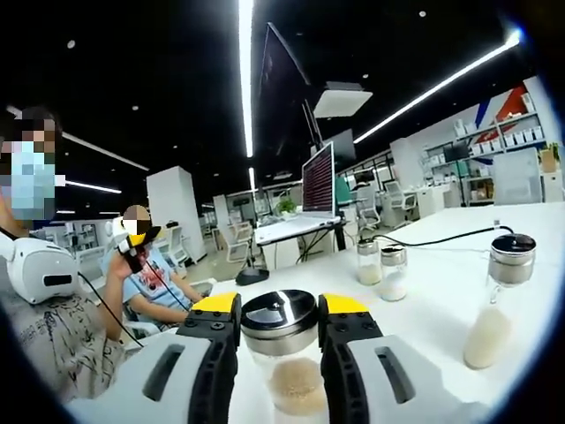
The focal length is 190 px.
depth check: the point at column 272, row 53 vs the point at column 215, row 173, which is farther -> The point at column 215, row 173 is further.
Find the distance between the point at column 276, row 102 and the camera. -> 67.3 cm from the camera.
With the point at column 337, row 288 as zero, what's the depth of the point at column 220, row 71? -> Something like 150.5 cm.
Is the point at column 214, row 78 nearer the camera than the point at column 349, row 284, or is it the reverse? -> It looks like the point at column 349, row 284 is nearer.
How long would a straight line from the point at column 272, row 53 to the point at column 214, row 78 be? -> Close to 207.9 cm.
